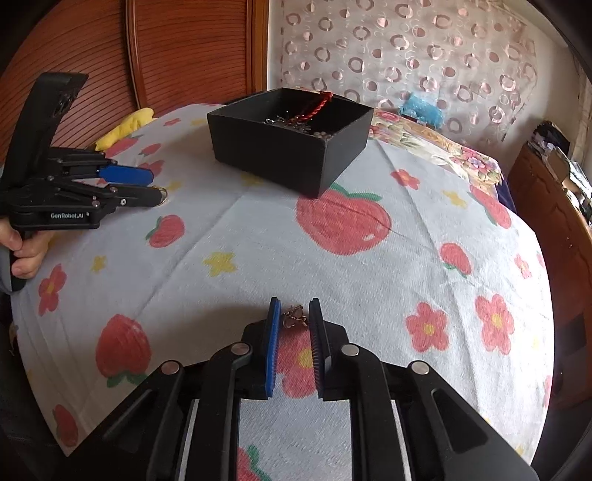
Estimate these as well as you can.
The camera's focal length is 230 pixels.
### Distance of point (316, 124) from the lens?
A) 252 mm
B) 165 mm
A) 252 mm

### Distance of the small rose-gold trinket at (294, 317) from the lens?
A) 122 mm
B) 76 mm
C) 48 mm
A) 122 mm

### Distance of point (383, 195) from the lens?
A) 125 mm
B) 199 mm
B) 199 mm

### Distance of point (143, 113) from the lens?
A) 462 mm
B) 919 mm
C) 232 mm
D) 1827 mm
A) 462 mm

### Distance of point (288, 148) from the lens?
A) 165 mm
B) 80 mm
A) 165 mm

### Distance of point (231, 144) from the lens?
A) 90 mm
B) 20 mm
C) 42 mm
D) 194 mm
D) 194 mm

